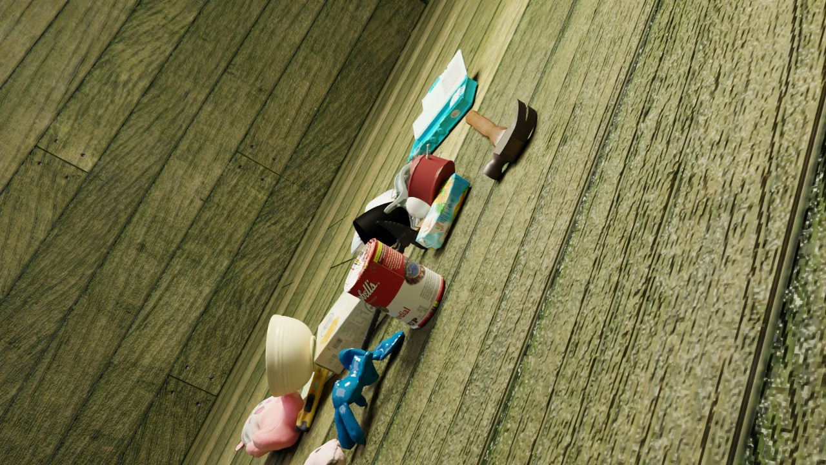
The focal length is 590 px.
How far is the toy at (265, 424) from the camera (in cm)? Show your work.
Edges: (241, 433), (299, 433)
Physical span parallel to the image plane ≈ 11.6 cm
Apparent span = 299 − 241 = 58 px
Distance = focal length × physical span ÷ apparent span = 590 × 11.6 ÷ 58 = 118.0 cm
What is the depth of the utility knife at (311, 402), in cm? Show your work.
Edges: (322, 367), (299, 431)
Physical span parallel to the image plane ≈ 12.8 cm
Apparent span = √((322 − 299)² + (431 − 367)²) = 68 px
Distance = focal length × physical span ÷ apparent span = 590 × 12.8 ÷ 68 = 111.1 cm
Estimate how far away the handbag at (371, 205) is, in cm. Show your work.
Edges: (395, 188), (350, 252)
Physical span parallel to the image plane ≈ 17.2 cm
Apparent span = √((395 − 350)² + (252 − 188)²) = 78 px
Distance = focal length × physical span ÷ apparent span = 590 × 17.2 ÷ 78 = 130.1 cm
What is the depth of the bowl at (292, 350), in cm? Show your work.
Edges: (282, 315), (283, 395)
Physical span parallel to the image plane ≈ 14.9 cm
Apparent span = √((283 − 282)² + (395 − 315)²) = 80 px
Distance = focal length × physical span ÷ apparent span = 590 × 14.9 ÷ 80 = 109.9 cm
